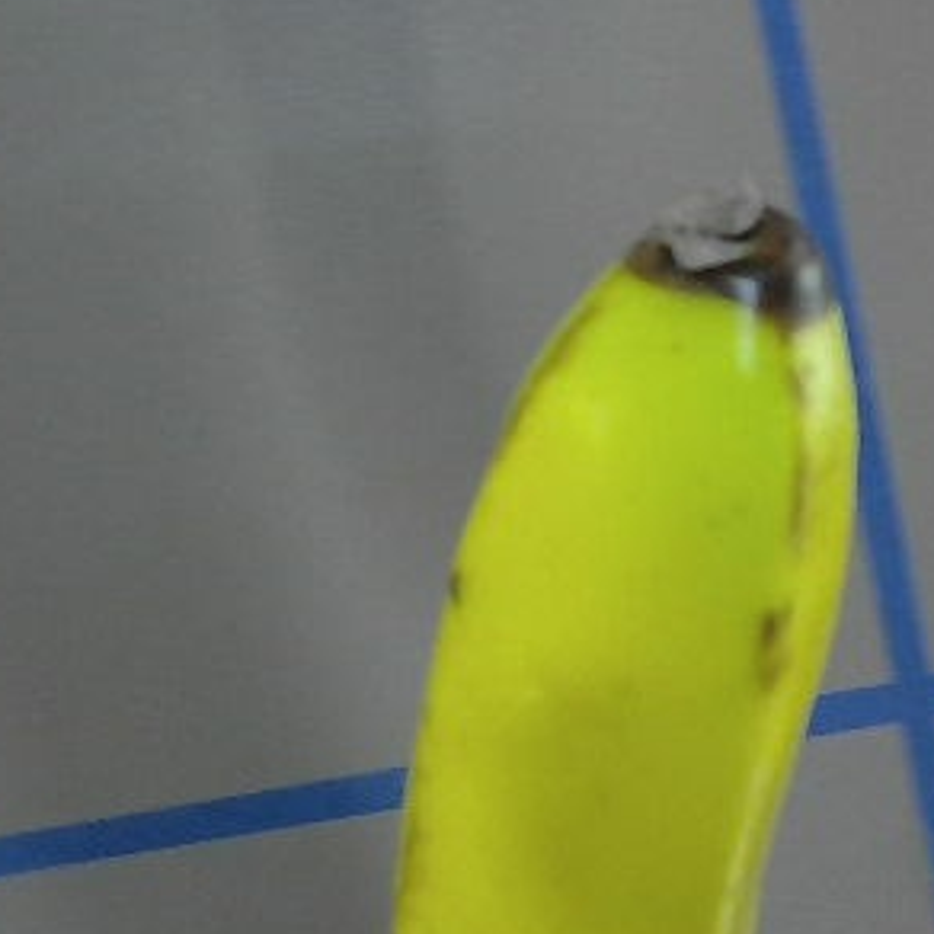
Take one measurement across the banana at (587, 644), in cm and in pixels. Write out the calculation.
Real span ≈ 3.2 cm
Opposite edges: (441, 614), (814, 692)
Span in the image = √((814 − 441)² + (692 − 614)²) = 381 px
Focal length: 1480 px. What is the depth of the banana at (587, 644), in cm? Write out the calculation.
Distance from the camera = focal length × real span / span in the image = 1480 × 3.2 / 381 = 12.4 cm
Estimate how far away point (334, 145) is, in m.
0.373
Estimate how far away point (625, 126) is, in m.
0.373
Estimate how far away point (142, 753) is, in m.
0.370
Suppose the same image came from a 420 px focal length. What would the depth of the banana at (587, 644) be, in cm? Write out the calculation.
Distance from the camera = focal length × real span / span in the image = 420 × 3.2 / 381 = 3.5 cm
